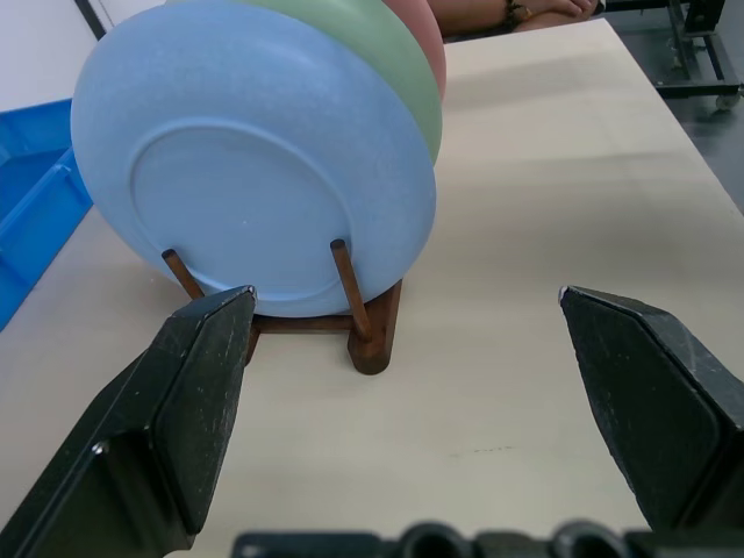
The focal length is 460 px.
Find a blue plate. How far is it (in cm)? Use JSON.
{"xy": [238, 142], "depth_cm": 18.4}
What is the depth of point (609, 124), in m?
0.400
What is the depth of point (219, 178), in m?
0.200
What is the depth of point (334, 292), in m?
0.252
